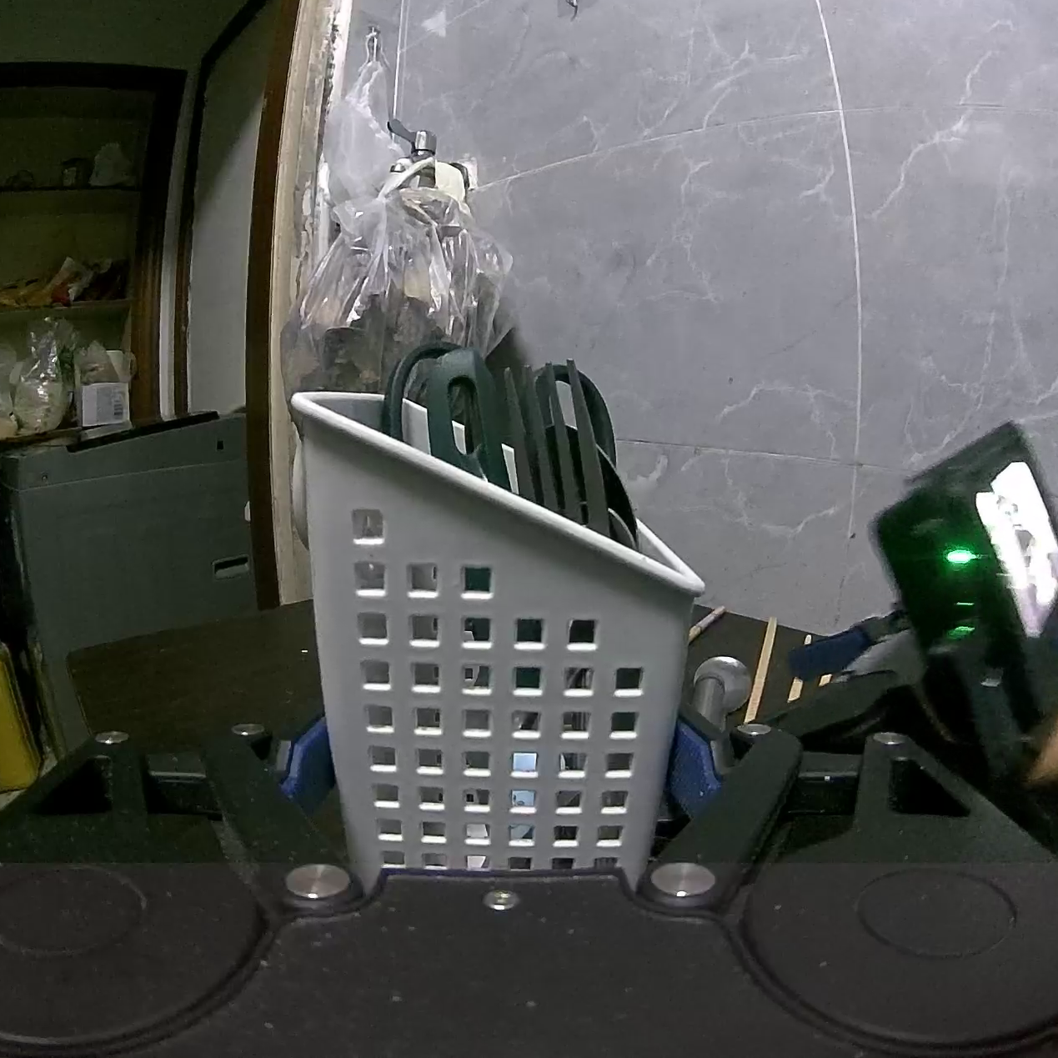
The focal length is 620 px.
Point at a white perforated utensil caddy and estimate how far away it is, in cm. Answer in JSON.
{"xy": [501, 654], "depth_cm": 10.8}
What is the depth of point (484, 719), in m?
0.114
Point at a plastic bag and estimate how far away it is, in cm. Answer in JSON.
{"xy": [408, 274], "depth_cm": 51.0}
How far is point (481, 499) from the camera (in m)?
0.101
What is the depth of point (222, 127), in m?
1.282
